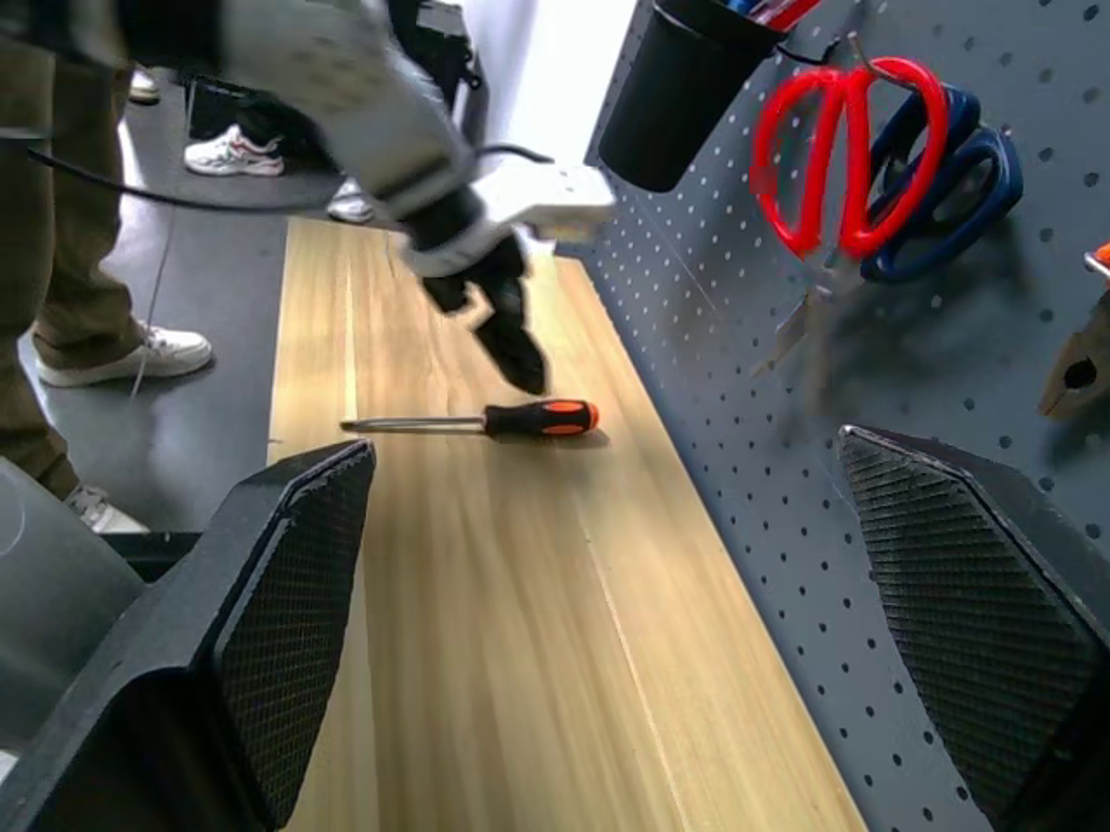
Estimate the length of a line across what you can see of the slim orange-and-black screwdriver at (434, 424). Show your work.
Actual size ≈ 17.3 cm
Opposite edges: (346, 430), (597, 415)
Size in the image = √((597 − 346)² + (430 − 415)²) = 251 px
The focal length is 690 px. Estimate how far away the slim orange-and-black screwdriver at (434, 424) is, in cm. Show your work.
Depth = focal length × actual size ÷ size in the image = 690 × 17.3 ÷ 251 = 47.6 cm
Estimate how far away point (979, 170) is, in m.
0.274
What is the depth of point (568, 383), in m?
0.554
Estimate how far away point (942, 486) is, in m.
0.078
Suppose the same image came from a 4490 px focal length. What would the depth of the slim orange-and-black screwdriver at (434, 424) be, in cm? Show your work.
Depth = focal length × actual size ÷ size in the image = 4490 × 17.3 ÷ 251 = 309.5 cm
